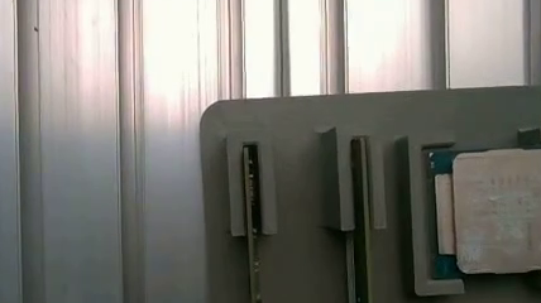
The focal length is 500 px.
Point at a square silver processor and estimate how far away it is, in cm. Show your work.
Position in the image: (511, 205)
Opposite edges: (512, 149), (512, 273)
Apparent size = 273 - 149 = 124 px
Actual size ≈ 4.3 cm
Depth = focal length · actual size / apparent size = 500 · 4.3 / 124 = 17.3 cm
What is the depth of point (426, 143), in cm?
17.8
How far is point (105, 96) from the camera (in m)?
0.20
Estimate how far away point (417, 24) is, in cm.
19.6
